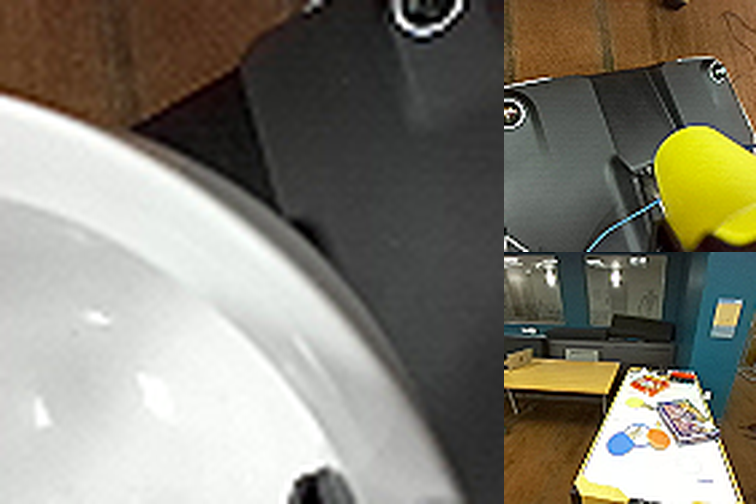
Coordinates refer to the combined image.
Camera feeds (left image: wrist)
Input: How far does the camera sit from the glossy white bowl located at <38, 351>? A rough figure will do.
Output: 17 centimetres
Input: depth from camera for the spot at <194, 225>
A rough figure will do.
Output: 11 centimetres
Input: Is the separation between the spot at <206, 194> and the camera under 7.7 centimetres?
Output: no
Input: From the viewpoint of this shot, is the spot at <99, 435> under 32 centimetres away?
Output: yes
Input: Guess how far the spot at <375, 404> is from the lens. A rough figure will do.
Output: 11 centimetres
